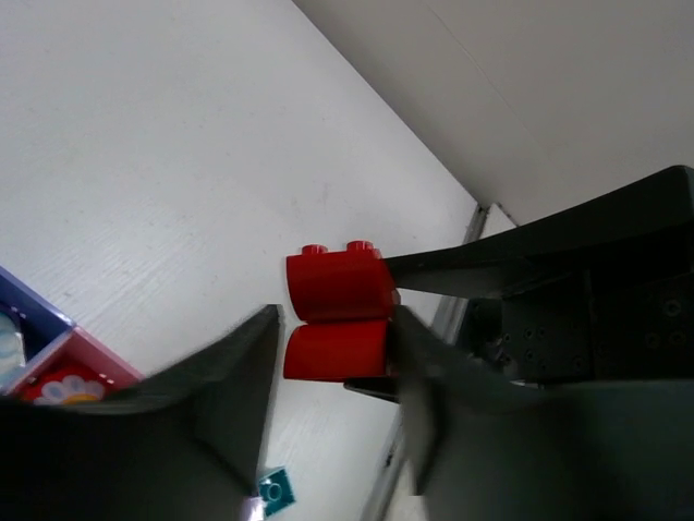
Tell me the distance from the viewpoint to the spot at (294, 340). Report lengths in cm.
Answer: 14.1 centimeters
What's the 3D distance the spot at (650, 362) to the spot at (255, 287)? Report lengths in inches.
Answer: 14.7 inches
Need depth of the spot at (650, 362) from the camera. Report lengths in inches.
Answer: 5.4 inches
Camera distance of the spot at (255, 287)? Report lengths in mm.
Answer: 455 millimeters
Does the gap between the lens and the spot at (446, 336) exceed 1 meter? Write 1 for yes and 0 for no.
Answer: 0
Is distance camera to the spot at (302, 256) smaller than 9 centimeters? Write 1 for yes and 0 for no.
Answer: 0
